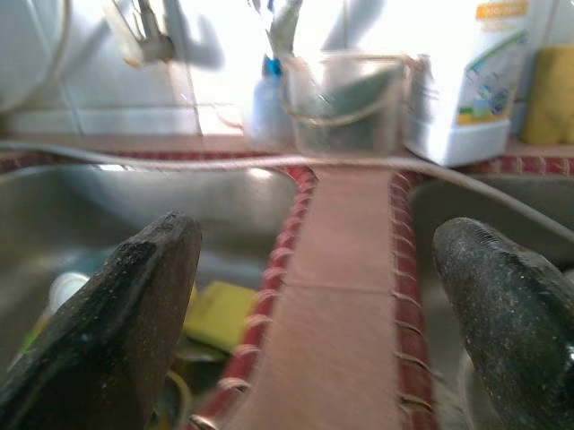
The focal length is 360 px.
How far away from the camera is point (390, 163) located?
32.3 cm

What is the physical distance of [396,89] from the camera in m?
0.30

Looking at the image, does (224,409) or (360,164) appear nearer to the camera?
(224,409)

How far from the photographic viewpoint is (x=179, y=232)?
0.282ft

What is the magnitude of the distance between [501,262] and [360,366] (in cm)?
10.0

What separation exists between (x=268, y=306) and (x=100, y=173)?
32.7 centimetres

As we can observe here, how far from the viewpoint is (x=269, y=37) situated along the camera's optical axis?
12.70 inches

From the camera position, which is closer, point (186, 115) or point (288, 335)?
point (288, 335)

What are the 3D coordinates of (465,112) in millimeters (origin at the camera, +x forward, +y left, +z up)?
(296, -149, 80)

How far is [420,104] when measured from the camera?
0.32 m

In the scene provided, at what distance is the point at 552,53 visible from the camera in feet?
1.05

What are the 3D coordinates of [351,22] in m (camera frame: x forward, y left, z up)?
(0.371, -0.068, 0.192)

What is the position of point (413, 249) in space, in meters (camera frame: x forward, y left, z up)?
(0.231, -0.082, -0.026)

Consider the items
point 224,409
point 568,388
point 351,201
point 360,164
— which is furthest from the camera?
point 360,164

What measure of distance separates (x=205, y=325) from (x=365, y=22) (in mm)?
342

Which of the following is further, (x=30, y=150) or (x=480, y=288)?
(x=30, y=150)

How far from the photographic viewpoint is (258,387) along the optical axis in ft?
0.49

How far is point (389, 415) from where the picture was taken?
0.14 m

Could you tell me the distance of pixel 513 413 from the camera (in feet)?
0.23

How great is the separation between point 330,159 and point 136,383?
285 millimetres

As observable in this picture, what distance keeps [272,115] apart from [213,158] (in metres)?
0.08

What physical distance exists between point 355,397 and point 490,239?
93 millimetres

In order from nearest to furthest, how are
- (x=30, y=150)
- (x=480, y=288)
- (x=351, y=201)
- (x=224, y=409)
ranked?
(x=480, y=288)
(x=224, y=409)
(x=351, y=201)
(x=30, y=150)
